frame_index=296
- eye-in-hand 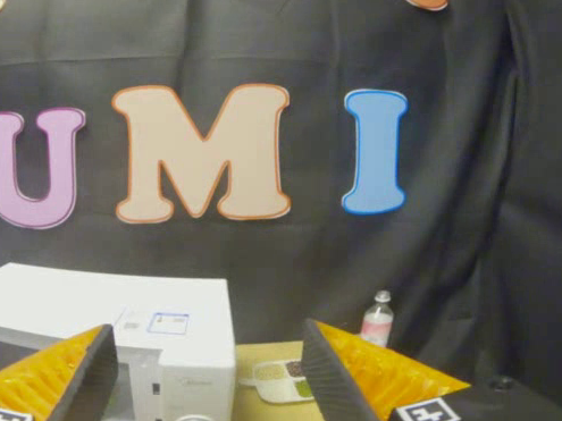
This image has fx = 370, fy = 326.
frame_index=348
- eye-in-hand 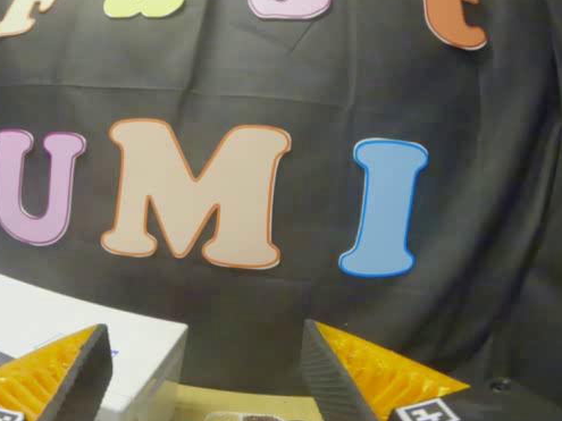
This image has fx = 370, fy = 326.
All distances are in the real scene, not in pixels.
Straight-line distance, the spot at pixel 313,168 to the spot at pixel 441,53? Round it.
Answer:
42 cm.
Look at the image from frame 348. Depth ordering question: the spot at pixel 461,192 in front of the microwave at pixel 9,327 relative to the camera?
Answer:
No.
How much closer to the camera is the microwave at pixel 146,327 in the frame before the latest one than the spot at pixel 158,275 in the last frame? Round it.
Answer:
30 cm.
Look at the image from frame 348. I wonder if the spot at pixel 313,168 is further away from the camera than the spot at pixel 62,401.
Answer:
Yes.
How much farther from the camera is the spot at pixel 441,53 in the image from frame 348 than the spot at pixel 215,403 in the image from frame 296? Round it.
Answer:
32 cm.
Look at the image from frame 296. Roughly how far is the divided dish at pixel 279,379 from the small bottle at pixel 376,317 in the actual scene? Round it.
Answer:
24 cm.
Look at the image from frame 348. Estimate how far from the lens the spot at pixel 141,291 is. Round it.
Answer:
70 cm.
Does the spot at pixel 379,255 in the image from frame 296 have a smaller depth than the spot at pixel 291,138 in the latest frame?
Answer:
No.
